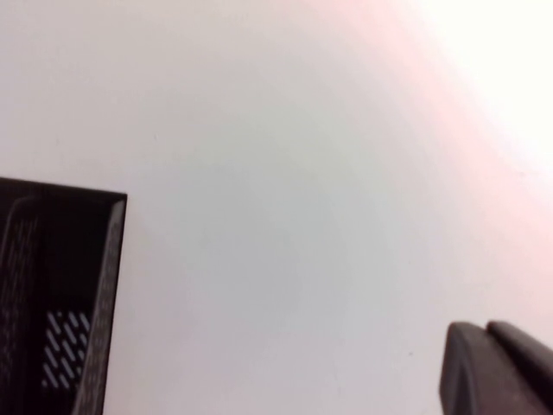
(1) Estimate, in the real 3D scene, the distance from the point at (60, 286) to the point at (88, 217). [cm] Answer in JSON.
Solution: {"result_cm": 7}
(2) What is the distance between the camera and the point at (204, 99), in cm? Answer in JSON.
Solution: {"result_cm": 52}
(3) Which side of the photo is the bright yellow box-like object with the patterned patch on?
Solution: It's on the left side, but it is black rather than yellow.
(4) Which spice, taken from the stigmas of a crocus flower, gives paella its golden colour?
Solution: Saffron
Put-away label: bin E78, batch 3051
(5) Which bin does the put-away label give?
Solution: The label gives bin E78.
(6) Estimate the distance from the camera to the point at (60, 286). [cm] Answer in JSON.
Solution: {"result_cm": 53}
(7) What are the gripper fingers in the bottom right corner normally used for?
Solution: Grasping and holding objects
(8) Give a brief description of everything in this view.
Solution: A mostly bare, pale surface fills the view, with a bright pinkish-white glow toward the upper right. A black, box-like object with a patch of light slanted marks is cut off by the left edge. Dark gripper fingers show in the bottom right corner.
